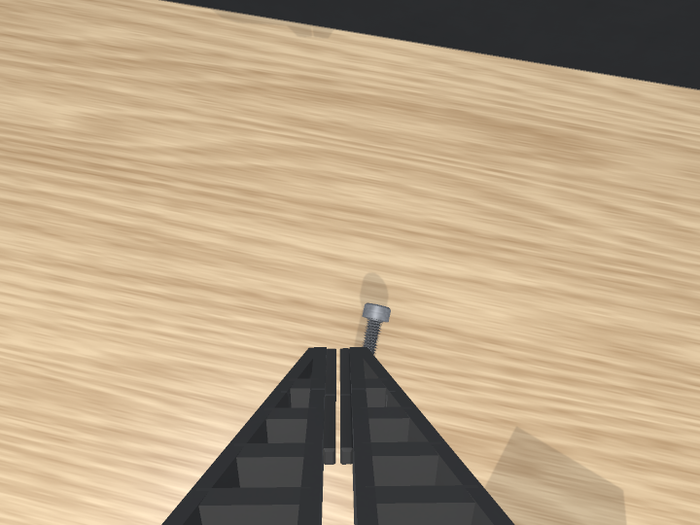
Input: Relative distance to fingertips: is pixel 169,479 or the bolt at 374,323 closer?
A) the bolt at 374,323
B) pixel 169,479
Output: A
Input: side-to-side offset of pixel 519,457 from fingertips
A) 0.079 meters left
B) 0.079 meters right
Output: B
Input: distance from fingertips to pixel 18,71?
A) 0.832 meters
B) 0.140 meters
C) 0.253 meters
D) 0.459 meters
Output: C
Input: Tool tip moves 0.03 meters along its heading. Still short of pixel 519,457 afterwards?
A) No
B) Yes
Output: B
